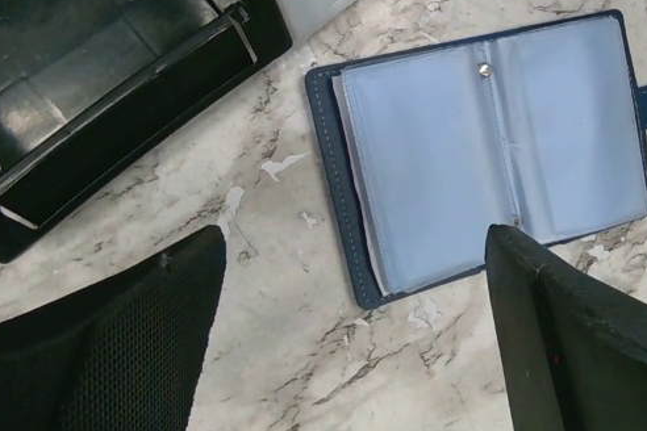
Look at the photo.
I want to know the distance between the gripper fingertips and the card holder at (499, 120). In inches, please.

Approx. 5.1 inches

